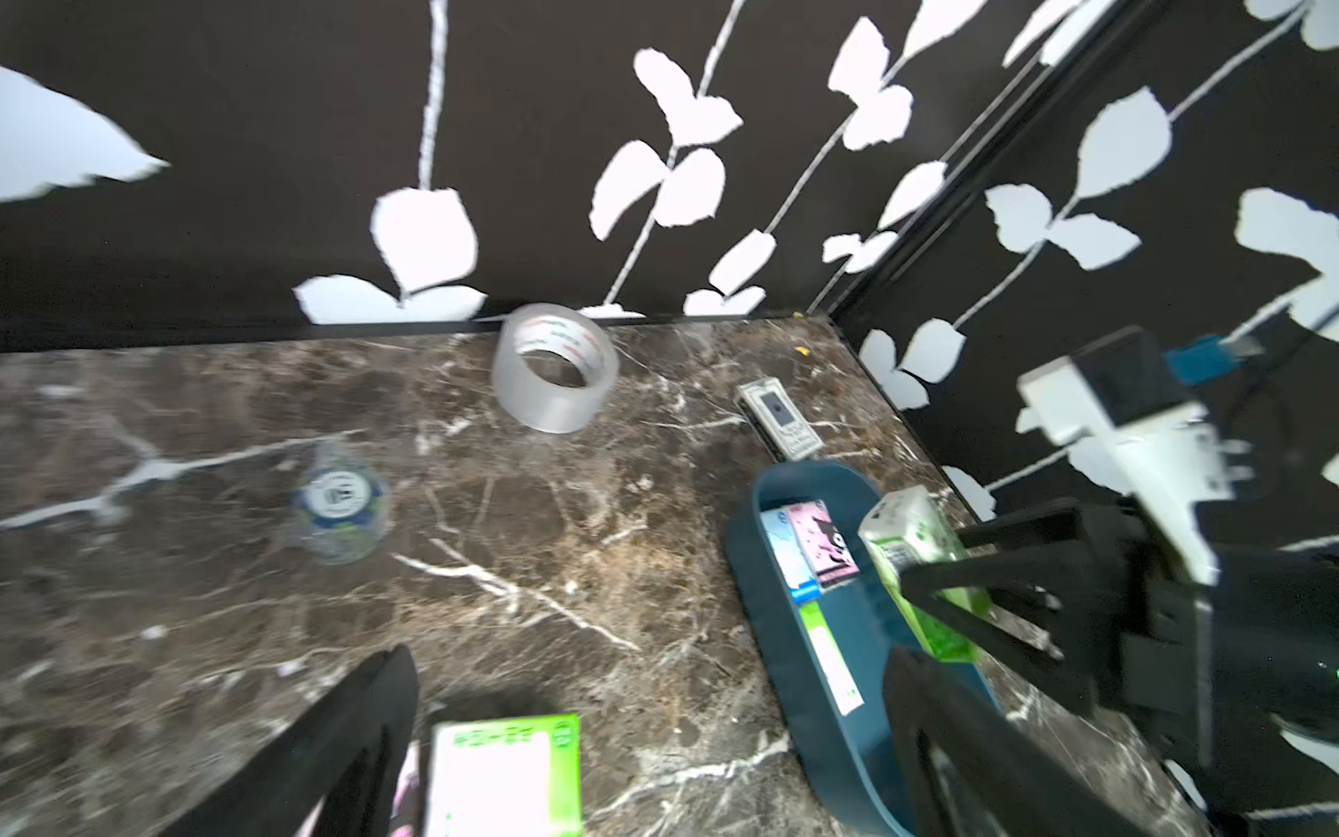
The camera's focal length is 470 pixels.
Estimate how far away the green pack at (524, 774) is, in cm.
22.9
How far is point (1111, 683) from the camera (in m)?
0.19
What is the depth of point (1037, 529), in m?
0.24
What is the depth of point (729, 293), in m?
0.63
